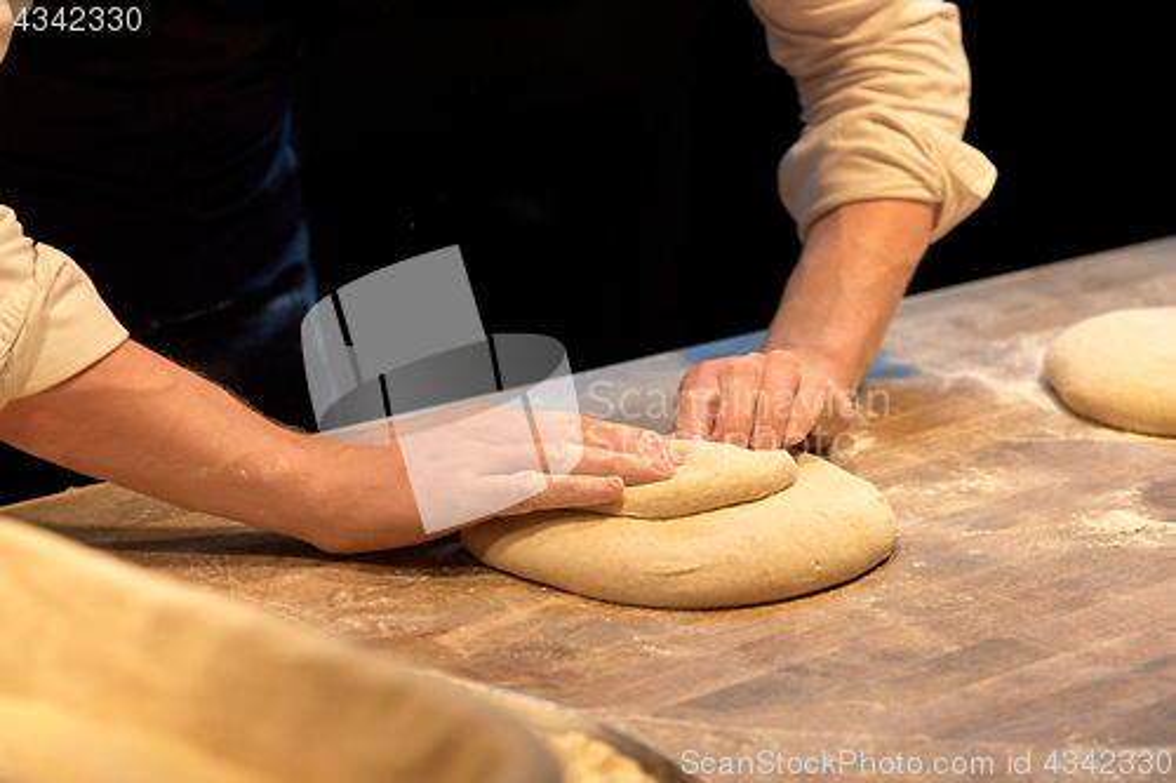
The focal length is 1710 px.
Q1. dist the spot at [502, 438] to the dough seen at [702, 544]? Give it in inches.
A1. 5.2 inches

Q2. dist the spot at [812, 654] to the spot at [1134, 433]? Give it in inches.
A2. 15.0 inches

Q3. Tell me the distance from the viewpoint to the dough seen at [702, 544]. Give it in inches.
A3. 38.4 inches

